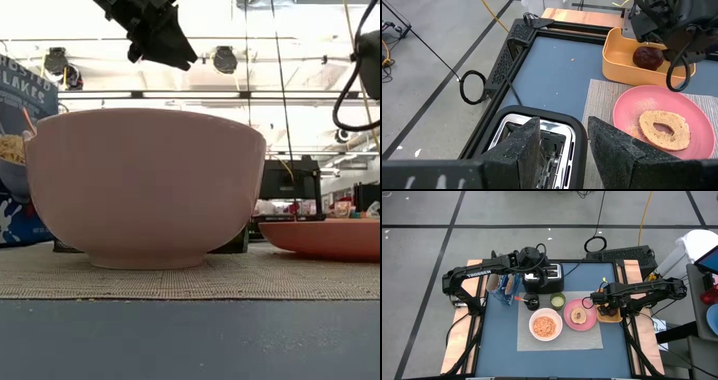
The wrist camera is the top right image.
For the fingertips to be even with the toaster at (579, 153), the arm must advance 6.3 cm.
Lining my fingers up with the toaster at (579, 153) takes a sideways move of 2.2 cm to the right.
